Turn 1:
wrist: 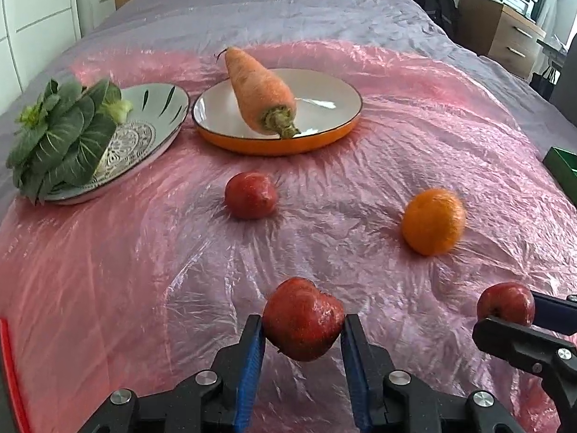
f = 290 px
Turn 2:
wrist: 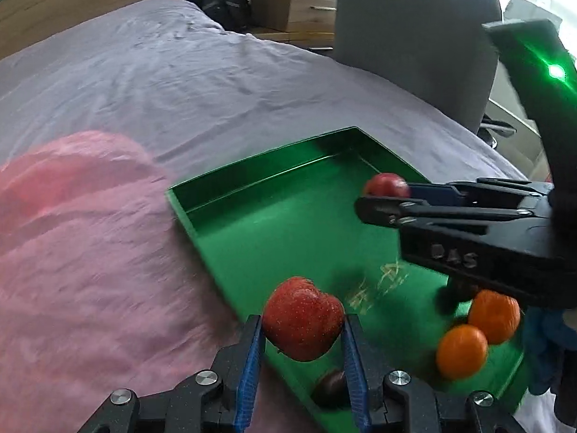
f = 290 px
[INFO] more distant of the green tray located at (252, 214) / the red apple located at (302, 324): The green tray.
